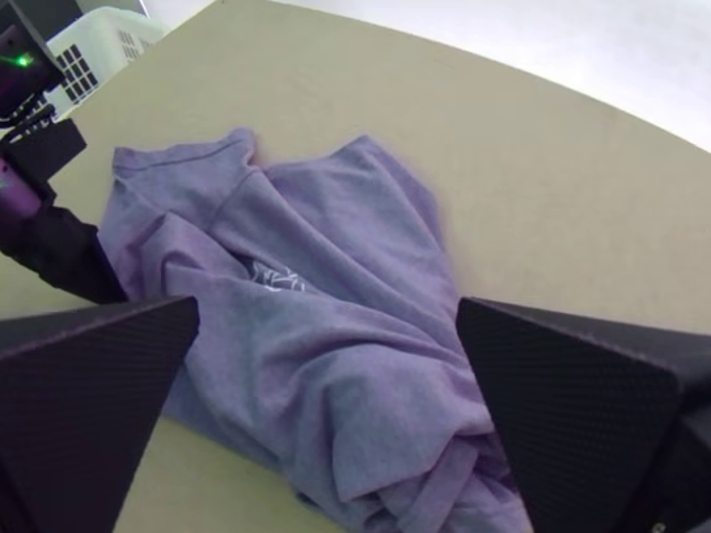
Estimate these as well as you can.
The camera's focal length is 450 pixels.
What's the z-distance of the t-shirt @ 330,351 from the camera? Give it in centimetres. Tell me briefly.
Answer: The depth of the t-shirt @ 330,351 is 23.0 centimetres.
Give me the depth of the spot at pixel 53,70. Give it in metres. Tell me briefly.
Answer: The camera is separated from the spot at pixel 53,70 by 0.199 metres.
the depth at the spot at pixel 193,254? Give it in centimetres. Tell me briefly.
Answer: The z-distance from the camera to the spot at pixel 193,254 is 30.1 centimetres.
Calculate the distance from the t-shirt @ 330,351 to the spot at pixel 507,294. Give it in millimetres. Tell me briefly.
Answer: The t-shirt @ 330,351 and the spot at pixel 507,294 sit about 144 millimetres from each other.
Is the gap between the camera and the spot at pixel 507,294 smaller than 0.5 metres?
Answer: Yep
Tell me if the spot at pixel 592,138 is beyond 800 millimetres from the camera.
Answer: Nope
